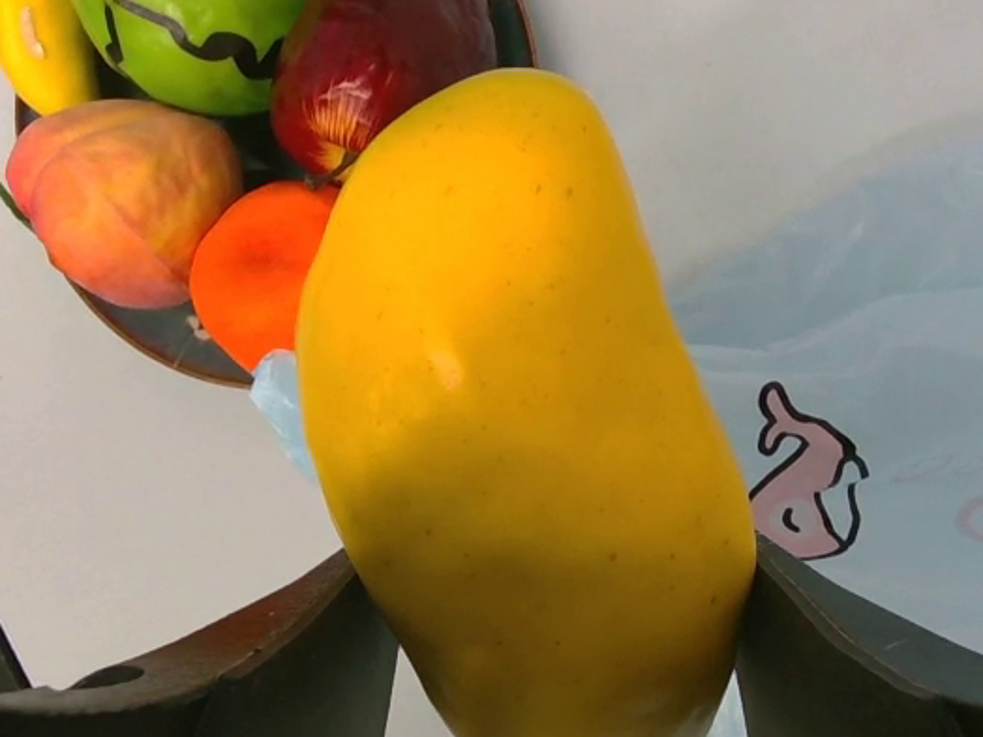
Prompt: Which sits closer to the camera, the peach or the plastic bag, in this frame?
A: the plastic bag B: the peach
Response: A: the plastic bag

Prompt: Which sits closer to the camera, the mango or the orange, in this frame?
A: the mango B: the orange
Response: A: the mango

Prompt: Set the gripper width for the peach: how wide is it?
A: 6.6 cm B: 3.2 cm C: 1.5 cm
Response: A: 6.6 cm

